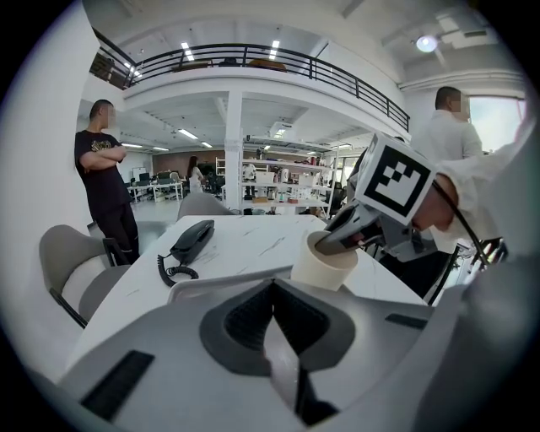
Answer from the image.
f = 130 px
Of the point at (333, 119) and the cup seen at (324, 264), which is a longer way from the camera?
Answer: The point at (333, 119).
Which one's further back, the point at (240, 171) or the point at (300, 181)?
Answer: The point at (300, 181).
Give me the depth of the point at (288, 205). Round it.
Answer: 2.6 m.
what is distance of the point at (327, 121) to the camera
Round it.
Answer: 2.8 m.
